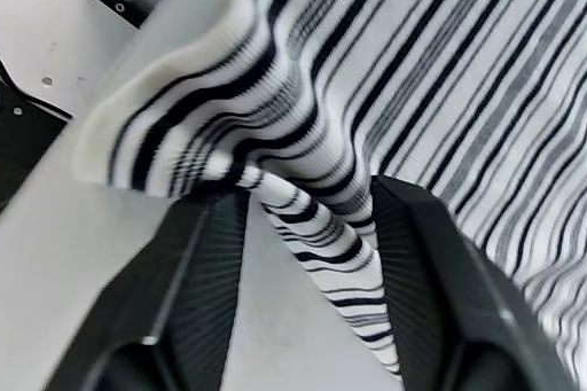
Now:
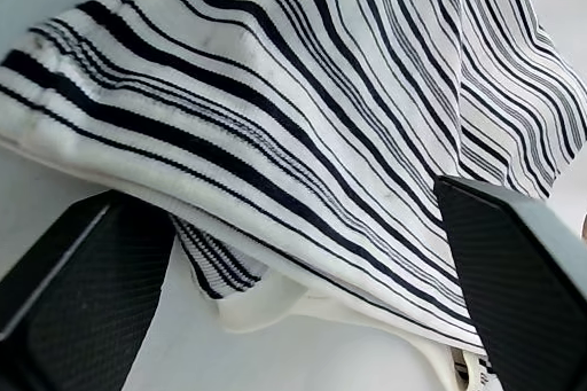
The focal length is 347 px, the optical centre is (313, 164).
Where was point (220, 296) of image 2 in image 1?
moved
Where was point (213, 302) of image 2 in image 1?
moved
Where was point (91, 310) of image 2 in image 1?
on the gripper
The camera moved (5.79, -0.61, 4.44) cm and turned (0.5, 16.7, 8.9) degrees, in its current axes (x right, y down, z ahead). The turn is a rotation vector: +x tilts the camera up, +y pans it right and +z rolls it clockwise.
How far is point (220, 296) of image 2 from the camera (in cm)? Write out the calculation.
Same point in image 1: it moved, so can't triangulate
Depth by eye ≈ 9.6 cm
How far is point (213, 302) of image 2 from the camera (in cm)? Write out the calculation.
Same point in image 1: it moved, so can't triangulate
Depth by eye ≈ 10.1 cm
